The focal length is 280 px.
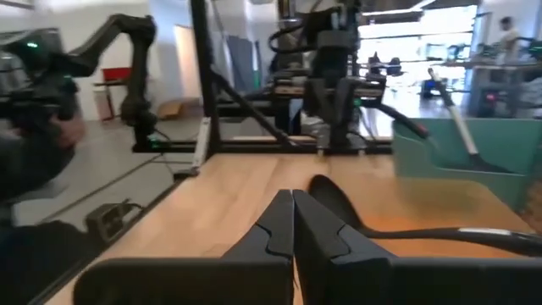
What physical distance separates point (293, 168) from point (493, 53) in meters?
4.956

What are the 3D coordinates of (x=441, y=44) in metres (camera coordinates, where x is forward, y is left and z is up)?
(4.337, -2.760, 1.747)

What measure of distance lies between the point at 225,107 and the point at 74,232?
2.330 feet

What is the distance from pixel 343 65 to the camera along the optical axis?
42.9 centimetres

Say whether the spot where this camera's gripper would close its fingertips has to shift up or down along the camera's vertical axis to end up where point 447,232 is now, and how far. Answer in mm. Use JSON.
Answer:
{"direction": "down", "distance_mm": 66}

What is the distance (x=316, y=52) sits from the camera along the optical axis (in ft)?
1.409

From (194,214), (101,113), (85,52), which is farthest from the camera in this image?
(101,113)

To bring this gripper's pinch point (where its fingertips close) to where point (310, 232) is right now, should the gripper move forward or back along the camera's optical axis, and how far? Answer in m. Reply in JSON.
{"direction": "back", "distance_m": 0.034}

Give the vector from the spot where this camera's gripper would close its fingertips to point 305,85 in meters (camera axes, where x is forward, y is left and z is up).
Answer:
(0.320, -0.047, 0.126)

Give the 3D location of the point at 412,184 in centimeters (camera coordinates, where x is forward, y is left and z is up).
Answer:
(43.5, -23.0, -4.8)

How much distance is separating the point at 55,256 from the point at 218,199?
10.26 inches

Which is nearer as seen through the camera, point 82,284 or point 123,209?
point 82,284

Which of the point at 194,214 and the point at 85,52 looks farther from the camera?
the point at 85,52

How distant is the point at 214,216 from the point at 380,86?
350 millimetres

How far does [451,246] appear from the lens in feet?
1.196

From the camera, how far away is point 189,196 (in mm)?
555

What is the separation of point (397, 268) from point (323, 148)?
71.2 cm

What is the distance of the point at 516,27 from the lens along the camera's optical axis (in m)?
3.865

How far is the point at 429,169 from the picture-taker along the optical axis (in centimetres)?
42.5

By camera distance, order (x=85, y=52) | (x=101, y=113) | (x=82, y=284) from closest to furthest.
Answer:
(x=82, y=284), (x=85, y=52), (x=101, y=113)

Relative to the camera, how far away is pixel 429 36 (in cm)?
435.3

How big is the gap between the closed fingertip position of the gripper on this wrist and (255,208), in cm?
39.5

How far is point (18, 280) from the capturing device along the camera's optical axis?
35.3 centimetres

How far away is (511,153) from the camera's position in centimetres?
49.9

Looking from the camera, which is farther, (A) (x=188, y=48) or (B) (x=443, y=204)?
(A) (x=188, y=48)

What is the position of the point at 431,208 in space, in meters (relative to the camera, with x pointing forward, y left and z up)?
(0.431, -0.258, -0.087)

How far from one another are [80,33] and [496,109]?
6134mm
